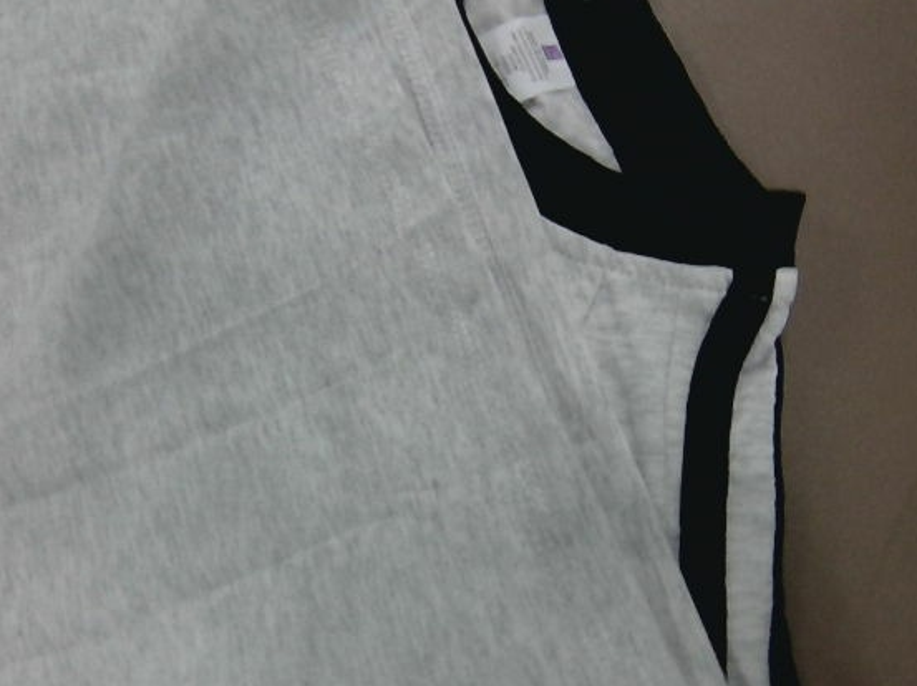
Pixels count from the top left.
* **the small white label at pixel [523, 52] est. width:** 2.0 cm
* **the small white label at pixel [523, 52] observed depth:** 22.4 cm
